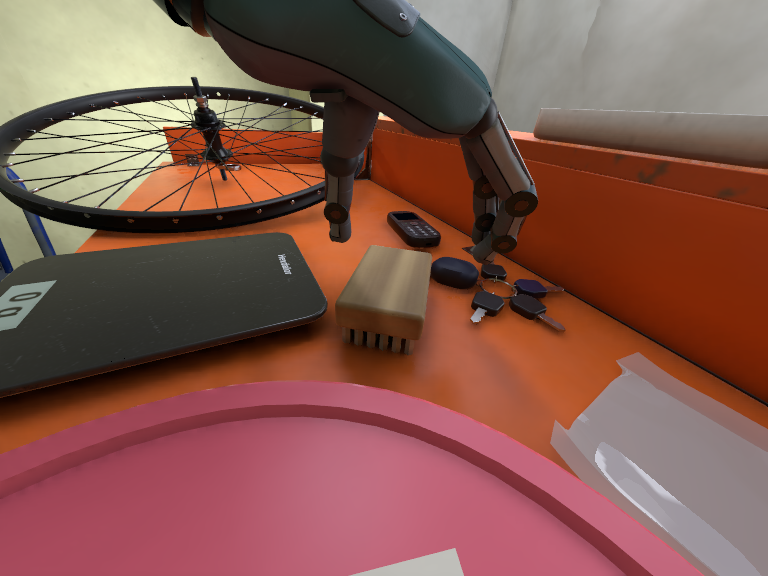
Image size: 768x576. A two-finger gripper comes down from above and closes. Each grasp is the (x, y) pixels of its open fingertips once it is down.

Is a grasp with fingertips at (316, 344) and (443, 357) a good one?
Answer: No

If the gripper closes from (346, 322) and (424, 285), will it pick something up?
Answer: No

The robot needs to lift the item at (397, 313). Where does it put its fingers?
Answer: [[329, 318], [437, 305]]

